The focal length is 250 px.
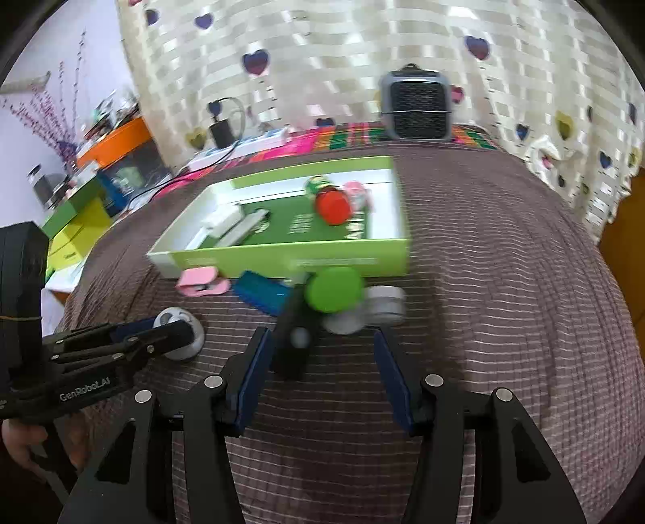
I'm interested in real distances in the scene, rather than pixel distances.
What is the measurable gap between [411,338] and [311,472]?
0.098 metres

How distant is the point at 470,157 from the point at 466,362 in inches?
12.72

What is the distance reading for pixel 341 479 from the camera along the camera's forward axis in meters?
0.092

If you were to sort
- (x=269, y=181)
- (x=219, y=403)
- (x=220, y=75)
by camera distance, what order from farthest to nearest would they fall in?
(x=220, y=75) > (x=269, y=181) > (x=219, y=403)

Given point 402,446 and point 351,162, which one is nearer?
point 402,446

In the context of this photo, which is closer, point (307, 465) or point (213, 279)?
point (307, 465)

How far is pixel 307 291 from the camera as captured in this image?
15.1 centimetres

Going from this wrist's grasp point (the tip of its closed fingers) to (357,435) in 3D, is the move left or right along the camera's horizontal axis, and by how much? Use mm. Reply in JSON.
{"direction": "right", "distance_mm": 18}

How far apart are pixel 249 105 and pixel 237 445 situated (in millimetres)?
641

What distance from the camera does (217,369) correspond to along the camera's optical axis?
151 millimetres

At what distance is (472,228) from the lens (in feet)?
0.639

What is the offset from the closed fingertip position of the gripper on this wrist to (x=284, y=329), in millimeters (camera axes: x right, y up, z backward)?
(-22, 3, -8)

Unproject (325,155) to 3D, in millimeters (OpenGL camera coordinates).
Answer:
(8, 187, -372)

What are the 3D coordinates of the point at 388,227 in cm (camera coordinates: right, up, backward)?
(6.0, 3.8, -21.3)

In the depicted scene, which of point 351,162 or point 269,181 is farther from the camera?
point 269,181

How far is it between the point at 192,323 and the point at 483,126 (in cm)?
64.6

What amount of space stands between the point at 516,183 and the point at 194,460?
1.262 ft

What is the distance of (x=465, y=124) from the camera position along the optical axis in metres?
0.426

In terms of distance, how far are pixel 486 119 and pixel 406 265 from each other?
1.700ft

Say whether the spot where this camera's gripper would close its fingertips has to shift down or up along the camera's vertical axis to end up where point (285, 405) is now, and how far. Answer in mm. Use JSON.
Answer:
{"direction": "down", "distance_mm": 41}

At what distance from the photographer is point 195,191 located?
15.09 inches

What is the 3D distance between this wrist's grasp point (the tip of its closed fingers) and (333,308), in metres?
0.018

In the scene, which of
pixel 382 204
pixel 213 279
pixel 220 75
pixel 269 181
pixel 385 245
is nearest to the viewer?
pixel 385 245

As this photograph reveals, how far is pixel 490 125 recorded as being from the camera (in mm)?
395

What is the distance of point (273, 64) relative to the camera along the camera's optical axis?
15.62 inches

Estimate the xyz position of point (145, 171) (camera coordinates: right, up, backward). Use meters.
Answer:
(-0.488, 0.274, -0.522)

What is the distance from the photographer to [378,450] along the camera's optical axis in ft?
0.327
